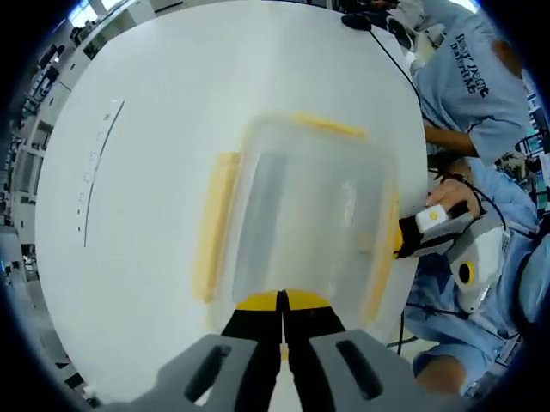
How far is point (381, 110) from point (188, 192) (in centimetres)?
30.2

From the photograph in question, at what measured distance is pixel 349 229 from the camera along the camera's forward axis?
0.202 meters

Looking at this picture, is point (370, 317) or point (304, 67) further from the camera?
point (304, 67)

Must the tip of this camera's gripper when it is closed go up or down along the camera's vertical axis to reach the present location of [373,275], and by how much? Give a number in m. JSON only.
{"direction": "down", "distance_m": 0.040}

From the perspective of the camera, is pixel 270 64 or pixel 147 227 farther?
pixel 270 64

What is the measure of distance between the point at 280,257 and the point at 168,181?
16.9cm

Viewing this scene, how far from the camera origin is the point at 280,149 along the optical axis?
208 mm

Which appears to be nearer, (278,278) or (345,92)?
(278,278)

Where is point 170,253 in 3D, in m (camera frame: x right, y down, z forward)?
(-0.136, 0.061, 0.192)

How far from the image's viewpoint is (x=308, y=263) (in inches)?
7.75

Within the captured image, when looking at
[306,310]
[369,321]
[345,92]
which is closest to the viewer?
[306,310]

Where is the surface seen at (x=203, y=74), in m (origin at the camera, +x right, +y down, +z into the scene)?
(-0.123, -0.212, 0.217)

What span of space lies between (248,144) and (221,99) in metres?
0.088

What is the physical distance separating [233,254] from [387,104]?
31.9 centimetres

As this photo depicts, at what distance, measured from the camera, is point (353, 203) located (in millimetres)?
205

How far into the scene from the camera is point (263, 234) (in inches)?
7.80

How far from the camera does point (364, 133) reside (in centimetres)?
21.5

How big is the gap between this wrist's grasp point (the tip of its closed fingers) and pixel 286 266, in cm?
7.5

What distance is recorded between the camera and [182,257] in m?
0.192

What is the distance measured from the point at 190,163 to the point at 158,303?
19.9 centimetres

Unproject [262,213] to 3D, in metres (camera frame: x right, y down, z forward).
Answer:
(-0.019, 0.009, 0.200)

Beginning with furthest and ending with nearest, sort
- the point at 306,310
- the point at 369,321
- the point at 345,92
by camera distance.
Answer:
the point at 345,92 > the point at 369,321 > the point at 306,310

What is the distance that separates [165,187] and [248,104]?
0.154 metres

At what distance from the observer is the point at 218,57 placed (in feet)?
0.728

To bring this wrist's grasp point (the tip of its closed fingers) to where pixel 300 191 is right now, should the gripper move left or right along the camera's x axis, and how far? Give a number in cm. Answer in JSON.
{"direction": "right", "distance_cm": 2.6}

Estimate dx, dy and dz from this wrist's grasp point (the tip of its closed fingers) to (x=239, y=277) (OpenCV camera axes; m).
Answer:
(-0.043, 0.033, 0.068)

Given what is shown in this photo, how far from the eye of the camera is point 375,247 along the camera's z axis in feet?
0.664
